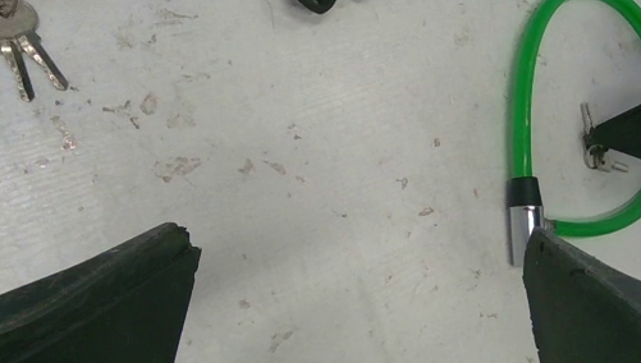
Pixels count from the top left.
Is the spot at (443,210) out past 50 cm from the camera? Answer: No
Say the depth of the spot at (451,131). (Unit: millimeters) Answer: 348
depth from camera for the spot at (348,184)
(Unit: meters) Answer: 0.311
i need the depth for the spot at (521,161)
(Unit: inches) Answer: 13.9
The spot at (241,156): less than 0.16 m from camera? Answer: No
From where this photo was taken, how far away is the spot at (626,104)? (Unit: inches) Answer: 17.0
